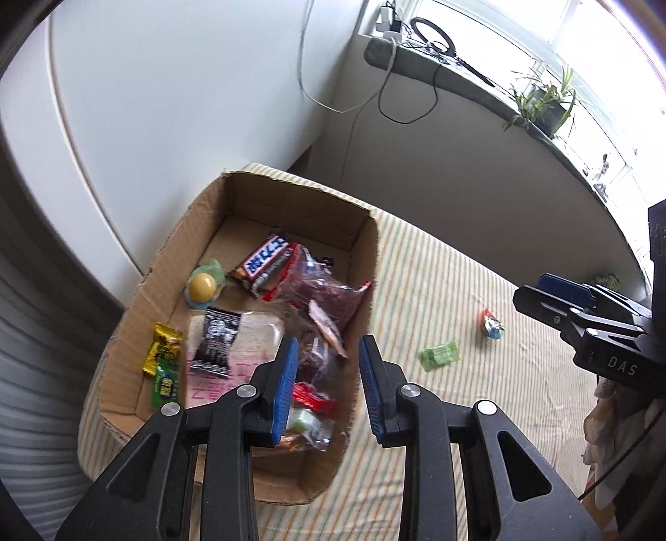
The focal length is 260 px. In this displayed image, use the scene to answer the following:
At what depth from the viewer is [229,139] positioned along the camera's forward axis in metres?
0.269

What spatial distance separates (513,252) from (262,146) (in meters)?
0.803

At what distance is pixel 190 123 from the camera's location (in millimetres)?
186

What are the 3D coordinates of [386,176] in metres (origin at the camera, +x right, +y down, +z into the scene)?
(0.166, -0.284, 0.679)

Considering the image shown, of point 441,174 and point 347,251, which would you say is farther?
point 441,174

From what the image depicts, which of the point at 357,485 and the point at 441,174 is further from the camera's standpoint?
the point at 441,174

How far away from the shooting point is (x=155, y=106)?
0.133m

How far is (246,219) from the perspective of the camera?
0.277 m

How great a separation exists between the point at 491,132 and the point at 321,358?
64.8 centimetres

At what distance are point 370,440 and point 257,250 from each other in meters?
0.206

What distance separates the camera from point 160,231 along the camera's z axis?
0.220m

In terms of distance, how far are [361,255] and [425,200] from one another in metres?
0.545

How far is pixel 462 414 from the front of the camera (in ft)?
0.219

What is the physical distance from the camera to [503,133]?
44.7cm

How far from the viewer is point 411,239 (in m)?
0.325

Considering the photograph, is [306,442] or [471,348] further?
[471,348]

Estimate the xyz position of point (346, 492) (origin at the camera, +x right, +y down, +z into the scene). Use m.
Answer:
(0.016, 0.188, 0.162)

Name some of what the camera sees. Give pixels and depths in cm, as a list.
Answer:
- bread pack (258, 333): 18.6 cm
- cardboard box (369, 266): 22.5 cm
- chocolate bar (266, 258): 23.2 cm
- yellow jelly cup (203, 285): 21.0 cm
- black sachet (217, 339): 16.2 cm
